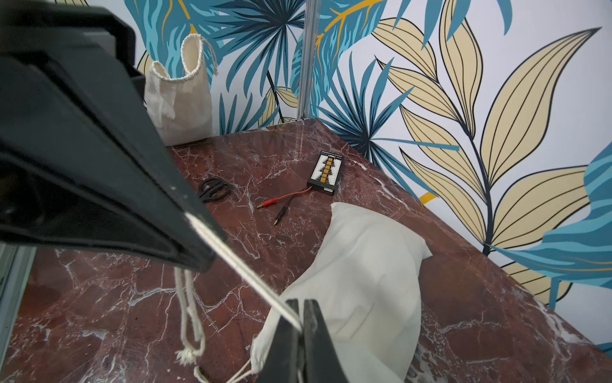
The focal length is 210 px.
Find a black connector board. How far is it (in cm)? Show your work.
Location: (324, 181)
Edges: (314, 167), (340, 176)
Size in the image = √((340 − 314)² + (176 − 167)²) = 28 px
Actual size ≈ 6.8 cm
Depth = focal length × actual size ÷ size in the image = 210 × 6.8 ÷ 28 = 51.0 cm
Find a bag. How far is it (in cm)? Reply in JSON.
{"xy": [177, 99], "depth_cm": 39.8}
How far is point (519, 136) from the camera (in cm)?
35.2
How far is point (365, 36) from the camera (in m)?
0.536
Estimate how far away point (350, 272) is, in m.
0.270
